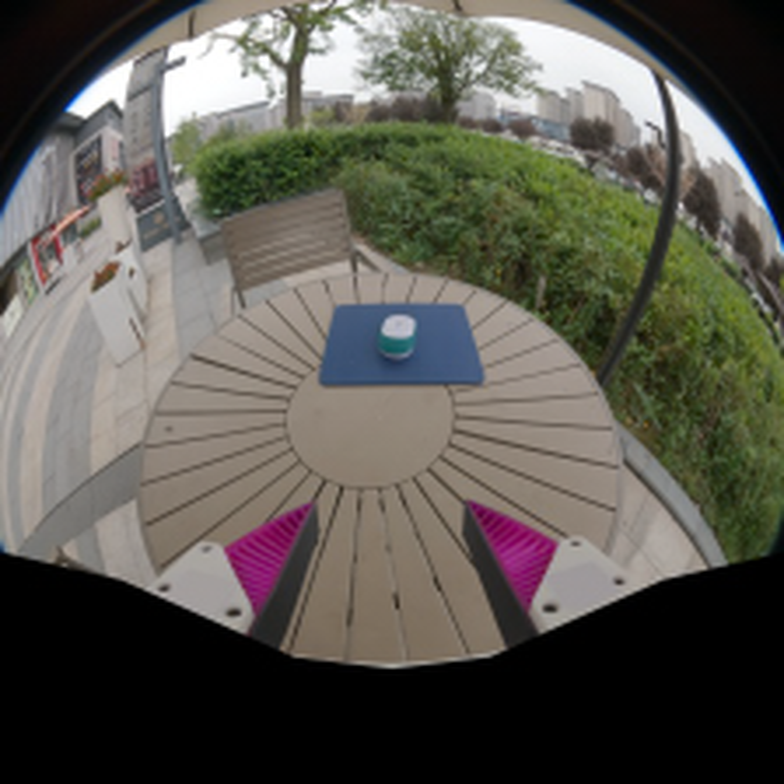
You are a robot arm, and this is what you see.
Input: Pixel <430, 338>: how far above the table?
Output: About 0 mm
